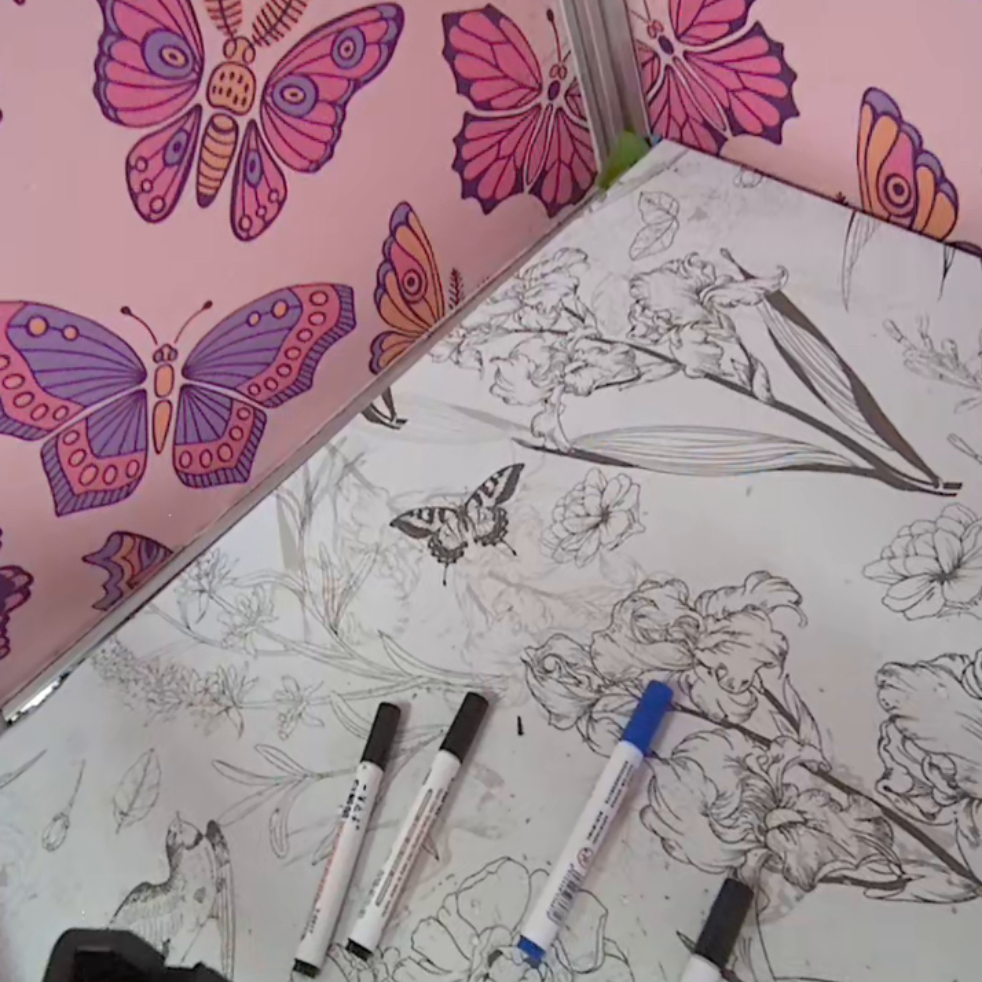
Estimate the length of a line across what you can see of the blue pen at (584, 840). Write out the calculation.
True size ~ 13.7 cm
Edges: (525, 955), (666, 684)
Size in the image = sqrt((666 - 525)**2 + (955 - 684)**2) = 305 px
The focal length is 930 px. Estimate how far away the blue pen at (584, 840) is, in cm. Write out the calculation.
Distance = focal length * true size / size in the image = 930 * 13.7 / 305 = 41.8 cm
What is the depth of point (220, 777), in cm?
54.8
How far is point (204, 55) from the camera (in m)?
0.57
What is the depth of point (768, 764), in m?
0.43
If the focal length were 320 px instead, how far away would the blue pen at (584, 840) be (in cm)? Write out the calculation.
Distance = focal length * true size / size in the image = 320 * 13.7 / 305 = 14.4 cm
